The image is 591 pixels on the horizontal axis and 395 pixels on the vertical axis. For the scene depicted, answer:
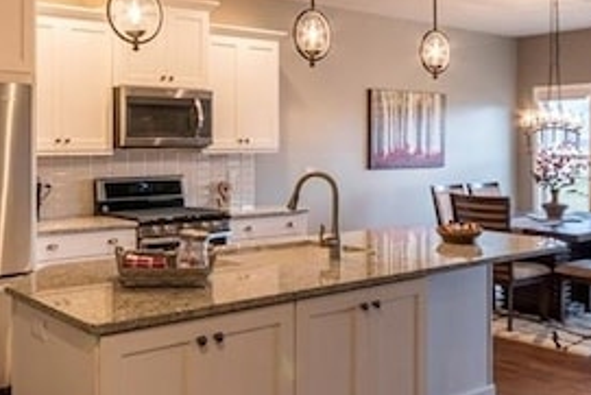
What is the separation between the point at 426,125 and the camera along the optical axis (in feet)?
25.2

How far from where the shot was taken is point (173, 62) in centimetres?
509

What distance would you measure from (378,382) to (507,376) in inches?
79.0

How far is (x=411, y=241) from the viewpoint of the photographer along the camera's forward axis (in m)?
3.84

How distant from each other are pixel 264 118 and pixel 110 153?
1.35 m

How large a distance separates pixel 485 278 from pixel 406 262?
1.01 metres

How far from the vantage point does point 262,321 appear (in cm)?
240

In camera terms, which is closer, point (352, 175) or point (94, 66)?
point (94, 66)

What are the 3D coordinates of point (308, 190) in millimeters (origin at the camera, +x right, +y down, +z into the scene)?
(97, -62, 6578)

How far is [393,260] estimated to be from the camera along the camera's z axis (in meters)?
3.15

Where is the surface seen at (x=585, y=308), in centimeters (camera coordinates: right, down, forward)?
(239, 93, 642)

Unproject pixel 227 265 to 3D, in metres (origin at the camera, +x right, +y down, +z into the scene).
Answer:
(-0.29, 0.28, 2.96)

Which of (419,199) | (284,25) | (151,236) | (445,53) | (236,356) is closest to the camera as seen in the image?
(236,356)

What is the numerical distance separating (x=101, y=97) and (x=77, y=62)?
29cm

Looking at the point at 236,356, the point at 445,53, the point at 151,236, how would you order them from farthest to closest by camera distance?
the point at 445,53 → the point at 151,236 → the point at 236,356

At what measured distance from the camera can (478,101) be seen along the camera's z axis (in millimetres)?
8325

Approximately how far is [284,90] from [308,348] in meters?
4.06

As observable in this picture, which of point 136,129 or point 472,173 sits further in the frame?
point 472,173

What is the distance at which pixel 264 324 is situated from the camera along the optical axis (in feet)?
7.89

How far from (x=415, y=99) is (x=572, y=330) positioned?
2807mm

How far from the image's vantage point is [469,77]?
26.9 feet

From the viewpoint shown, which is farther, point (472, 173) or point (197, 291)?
point (472, 173)

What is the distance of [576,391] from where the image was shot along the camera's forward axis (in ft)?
14.3
